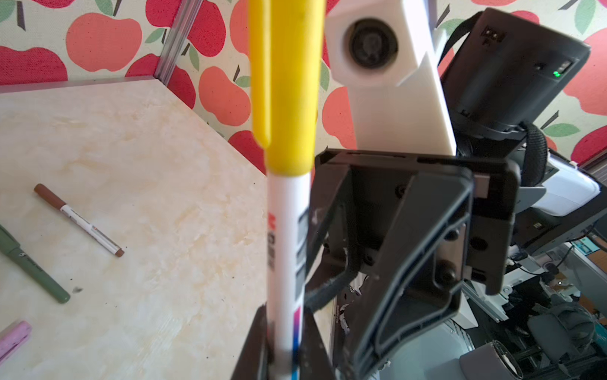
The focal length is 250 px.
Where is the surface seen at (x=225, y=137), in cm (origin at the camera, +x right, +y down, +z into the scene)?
(-25.7, -16.3, 79.0)

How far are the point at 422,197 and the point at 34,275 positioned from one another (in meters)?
0.398

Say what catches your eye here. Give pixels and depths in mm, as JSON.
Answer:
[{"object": "capped brown pen", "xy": [78, 218], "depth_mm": 323}, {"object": "capped dark green pen", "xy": [17, 252], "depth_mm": 262}]

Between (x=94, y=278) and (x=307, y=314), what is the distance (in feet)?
1.168

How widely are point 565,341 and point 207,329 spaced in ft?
10.067

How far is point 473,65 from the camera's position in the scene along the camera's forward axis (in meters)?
0.162

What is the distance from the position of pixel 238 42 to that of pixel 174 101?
23.9 centimetres

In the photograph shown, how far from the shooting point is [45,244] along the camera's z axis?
0.957 ft

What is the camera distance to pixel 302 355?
72 millimetres

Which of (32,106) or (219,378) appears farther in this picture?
(32,106)

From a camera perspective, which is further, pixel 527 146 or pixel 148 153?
pixel 148 153

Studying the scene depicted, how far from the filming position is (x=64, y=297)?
0.272 meters

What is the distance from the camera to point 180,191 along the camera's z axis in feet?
1.602

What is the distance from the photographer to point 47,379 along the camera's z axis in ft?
0.774

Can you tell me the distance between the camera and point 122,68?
1.961ft

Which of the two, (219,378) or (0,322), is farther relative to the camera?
(219,378)

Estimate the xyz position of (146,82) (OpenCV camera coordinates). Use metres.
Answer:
(-0.432, -0.275, 0.635)

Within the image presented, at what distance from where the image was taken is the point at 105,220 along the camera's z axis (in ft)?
1.175
